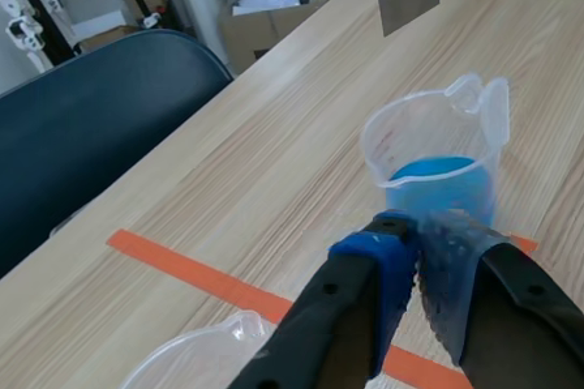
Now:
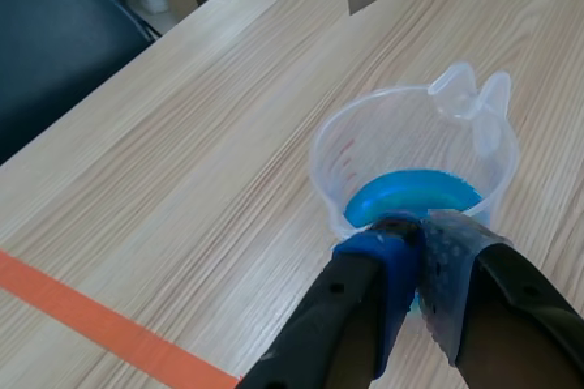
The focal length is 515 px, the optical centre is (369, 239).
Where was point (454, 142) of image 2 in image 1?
[466, 131]
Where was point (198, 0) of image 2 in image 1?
[257, 52]
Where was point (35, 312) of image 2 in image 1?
[157, 272]
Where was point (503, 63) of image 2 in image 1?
[514, 80]
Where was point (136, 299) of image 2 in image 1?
[230, 260]
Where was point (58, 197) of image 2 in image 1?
[167, 194]
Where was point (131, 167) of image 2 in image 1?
[221, 171]
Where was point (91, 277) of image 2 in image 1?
[197, 247]
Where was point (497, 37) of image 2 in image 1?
[510, 60]
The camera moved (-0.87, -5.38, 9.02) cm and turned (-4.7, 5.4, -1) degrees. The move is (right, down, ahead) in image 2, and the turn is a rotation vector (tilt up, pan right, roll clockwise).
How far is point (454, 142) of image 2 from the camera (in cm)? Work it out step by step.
Same point in image 1: (466, 131)
Lens distortion: small
With the camera's turn undone = (466, 131) rotated by (4.7, -5.4, 1) degrees = (420, 89)
Disparity in y = 89 − 142 = -53 px
Pixels from centre = 89 − 239 = -150 px
Depth = (focal length × move down − pixels from centre × move ahead) / disparity = (515 × (-5.38) − (-150) × 9.02) / (-53) = (-2770.7 − (-1353)) / (-53) = -1417.7 / (-53) = 26.7 cm
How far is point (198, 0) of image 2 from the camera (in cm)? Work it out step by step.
Same point in image 1: (257, 52)
Lens distortion: small
With the camera's turn undone = (257, 52) rotated by (4.7, -5.4, 1) degrees = (204, -6)
Disparity in x = 204 − 198 = 6 px, too small to triangulate
Estimated depth ≈ 192.6 cm
